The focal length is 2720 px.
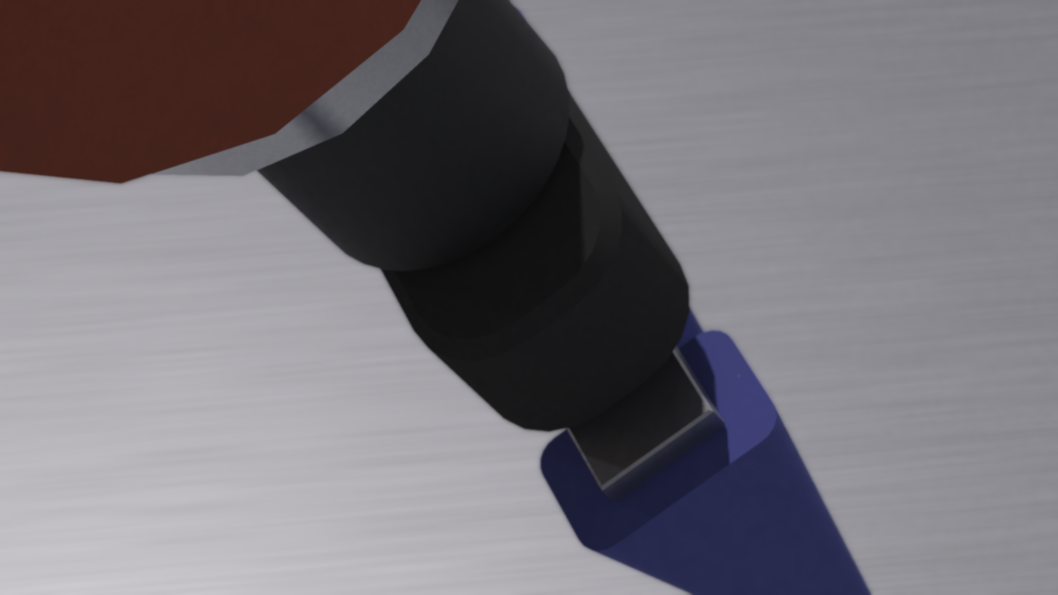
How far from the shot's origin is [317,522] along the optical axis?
0.97 m

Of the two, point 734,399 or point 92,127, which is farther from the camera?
point 734,399

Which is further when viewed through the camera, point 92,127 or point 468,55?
point 468,55

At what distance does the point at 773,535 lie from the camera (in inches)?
18.83

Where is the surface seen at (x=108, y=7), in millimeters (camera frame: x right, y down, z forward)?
(-51, -36, 332)

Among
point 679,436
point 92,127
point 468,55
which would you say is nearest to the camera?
point 92,127

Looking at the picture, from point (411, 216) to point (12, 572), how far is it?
0.56 metres

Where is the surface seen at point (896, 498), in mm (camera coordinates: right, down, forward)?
(132, 72, 975)

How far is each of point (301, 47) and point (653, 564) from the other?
14.7 centimetres

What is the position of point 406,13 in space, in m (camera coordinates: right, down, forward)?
(-0.016, -0.037, 0.356)

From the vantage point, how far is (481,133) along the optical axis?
0.42 meters

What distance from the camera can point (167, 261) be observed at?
1104mm

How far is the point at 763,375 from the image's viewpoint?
1.03 m

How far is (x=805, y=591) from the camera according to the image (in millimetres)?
505

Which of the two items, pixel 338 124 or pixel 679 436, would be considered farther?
pixel 679 436

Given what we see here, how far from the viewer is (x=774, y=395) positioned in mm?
1025

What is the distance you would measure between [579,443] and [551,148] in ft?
0.17

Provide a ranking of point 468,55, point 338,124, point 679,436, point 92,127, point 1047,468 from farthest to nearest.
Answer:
point 1047,468, point 679,436, point 468,55, point 338,124, point 92,127

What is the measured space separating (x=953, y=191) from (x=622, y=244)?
0.72 metres

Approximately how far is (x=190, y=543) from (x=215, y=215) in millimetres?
207

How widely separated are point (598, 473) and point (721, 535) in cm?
3.0

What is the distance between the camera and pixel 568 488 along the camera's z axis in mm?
460

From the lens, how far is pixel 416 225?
43.1 centimetres
